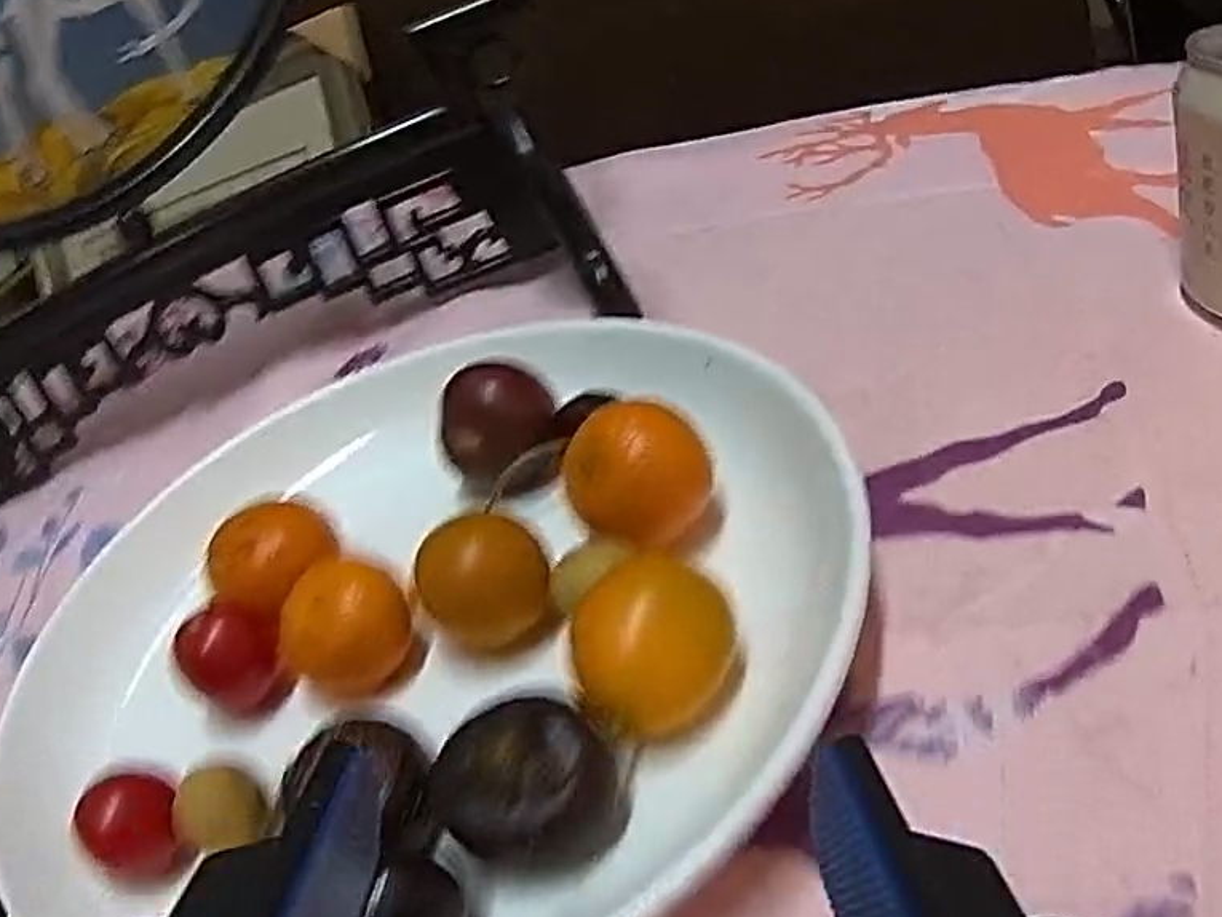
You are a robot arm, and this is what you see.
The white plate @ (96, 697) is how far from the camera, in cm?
Approximately 28.2 cm.
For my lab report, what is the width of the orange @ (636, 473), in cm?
About 3.9 cm across.
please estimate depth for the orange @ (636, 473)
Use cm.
I'd say 24.8 cm.
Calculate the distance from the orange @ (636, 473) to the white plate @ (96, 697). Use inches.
Somewhere around 7.4 in.
